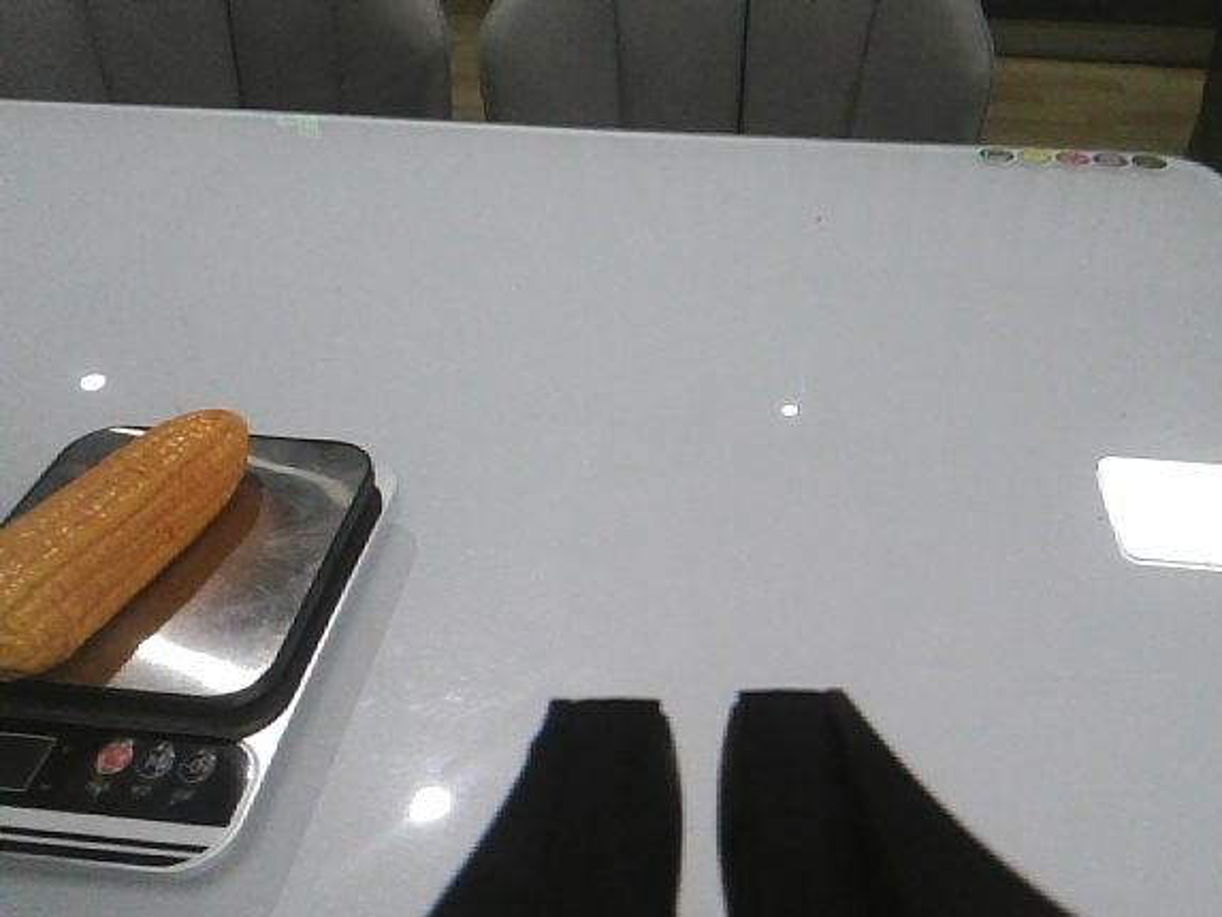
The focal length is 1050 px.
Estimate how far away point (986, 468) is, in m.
0.514
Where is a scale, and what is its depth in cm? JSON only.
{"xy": [139, 747], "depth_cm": 36.0}
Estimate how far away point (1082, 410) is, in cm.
55.1
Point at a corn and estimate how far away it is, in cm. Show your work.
Location: (77, 555)
Opposite edges: (75, 480), (144, 583)
Apparent size = √((144 - 75)² + (583 - 480)²) = 124 px
Real size ≈ 4.4 cm
Distance from the camera = focal length · real size / apparent size = 1050 · 4.4 / 124 = 37.3 cm
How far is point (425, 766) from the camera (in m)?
0.381
